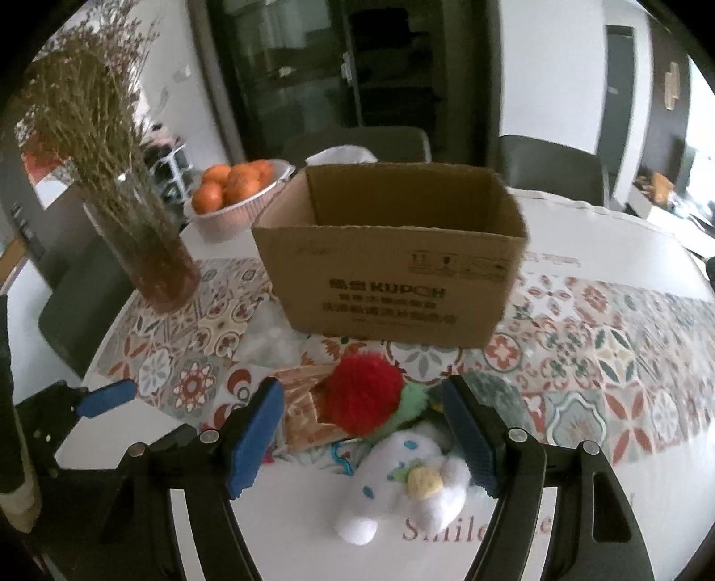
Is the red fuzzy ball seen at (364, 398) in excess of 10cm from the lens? Yes
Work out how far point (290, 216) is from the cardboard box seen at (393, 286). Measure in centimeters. 14.9cm
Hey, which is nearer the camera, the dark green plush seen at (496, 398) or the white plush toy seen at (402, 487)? The white plush toy
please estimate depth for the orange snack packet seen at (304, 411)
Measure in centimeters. 24.1cm
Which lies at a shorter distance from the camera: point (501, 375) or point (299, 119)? Point (501, 375)
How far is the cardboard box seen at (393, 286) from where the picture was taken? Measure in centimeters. 23.8cm
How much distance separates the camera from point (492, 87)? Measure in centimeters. 88.0cm
